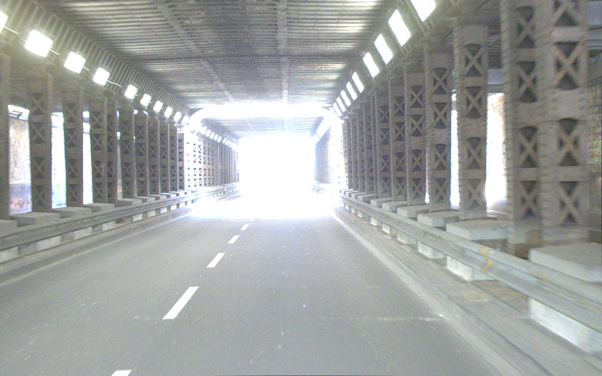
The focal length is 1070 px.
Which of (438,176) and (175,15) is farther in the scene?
(175,15)

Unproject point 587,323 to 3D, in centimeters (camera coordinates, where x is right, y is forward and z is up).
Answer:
(204, 758, -98)

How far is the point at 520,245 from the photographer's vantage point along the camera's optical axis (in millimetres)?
11930

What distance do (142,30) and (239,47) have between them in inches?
181

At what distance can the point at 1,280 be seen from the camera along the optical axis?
15083 millimetres

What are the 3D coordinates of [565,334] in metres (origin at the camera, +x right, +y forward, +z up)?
(2.12, 8.57, -1.19)

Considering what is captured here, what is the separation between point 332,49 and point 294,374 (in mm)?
21003

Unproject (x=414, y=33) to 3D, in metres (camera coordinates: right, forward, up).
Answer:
(2.20, 20.54, 2.87)

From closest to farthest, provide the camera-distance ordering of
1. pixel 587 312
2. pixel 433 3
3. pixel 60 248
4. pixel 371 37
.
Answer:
pixel 587 312
pixel 433 3
pixel 60 248
pixel 371 37

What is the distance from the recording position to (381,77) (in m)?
30.8

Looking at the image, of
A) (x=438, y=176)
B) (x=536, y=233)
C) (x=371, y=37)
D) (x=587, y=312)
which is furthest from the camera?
(x=371, y=37)

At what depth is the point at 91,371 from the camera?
835 cm

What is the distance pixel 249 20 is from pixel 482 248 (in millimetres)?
11848

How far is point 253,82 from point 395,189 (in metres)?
10.8

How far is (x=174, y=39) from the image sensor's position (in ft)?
84.1

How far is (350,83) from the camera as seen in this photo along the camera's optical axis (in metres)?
38.9

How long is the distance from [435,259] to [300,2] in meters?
6.27

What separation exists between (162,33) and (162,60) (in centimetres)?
578

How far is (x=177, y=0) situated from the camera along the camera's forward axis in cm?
1993

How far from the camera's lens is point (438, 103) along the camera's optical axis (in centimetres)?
1876

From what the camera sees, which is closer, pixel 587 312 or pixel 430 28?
pixel 587 312

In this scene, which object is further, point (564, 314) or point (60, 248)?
point (60, 248)

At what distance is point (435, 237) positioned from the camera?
16.7 metres
